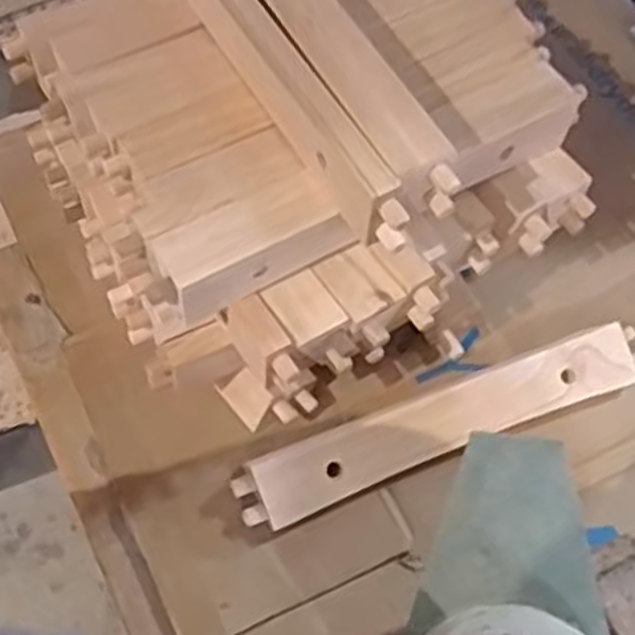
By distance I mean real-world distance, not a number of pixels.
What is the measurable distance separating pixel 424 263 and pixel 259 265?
0.310 feet

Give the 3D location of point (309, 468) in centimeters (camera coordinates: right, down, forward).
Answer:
(-0.5, 8.9, 50.8)

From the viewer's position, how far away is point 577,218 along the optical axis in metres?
0.535

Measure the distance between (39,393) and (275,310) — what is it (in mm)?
190

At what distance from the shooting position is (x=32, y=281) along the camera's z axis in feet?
1.924

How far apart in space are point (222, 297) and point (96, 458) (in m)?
0.154

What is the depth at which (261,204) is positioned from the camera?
0.452m

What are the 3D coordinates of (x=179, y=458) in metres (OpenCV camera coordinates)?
(-0.085, 0.087, 0.531)

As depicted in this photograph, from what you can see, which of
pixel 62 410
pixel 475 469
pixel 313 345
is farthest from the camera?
pixel 62 410

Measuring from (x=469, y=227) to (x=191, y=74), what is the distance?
0.590 feet

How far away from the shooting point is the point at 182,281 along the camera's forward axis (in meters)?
0.428

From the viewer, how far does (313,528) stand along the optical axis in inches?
20.19

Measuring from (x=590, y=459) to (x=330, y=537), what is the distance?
6.73 inches

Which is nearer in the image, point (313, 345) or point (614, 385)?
point (313, 345)

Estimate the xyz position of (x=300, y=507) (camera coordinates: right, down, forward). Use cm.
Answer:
(-1.0, 11.0, 50.3)

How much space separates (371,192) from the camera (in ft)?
1.340

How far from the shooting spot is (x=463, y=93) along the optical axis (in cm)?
50.0

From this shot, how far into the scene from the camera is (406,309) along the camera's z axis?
0.491m

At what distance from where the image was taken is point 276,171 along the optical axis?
46.4cm

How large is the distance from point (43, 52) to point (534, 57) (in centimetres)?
28.3

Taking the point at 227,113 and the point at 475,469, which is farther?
the point at 227,113

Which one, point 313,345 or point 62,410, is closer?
point 313,345

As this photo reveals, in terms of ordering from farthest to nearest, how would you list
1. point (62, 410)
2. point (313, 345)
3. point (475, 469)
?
1. point (62, 410)
2. point (313, 345)
3. point (475, 469)
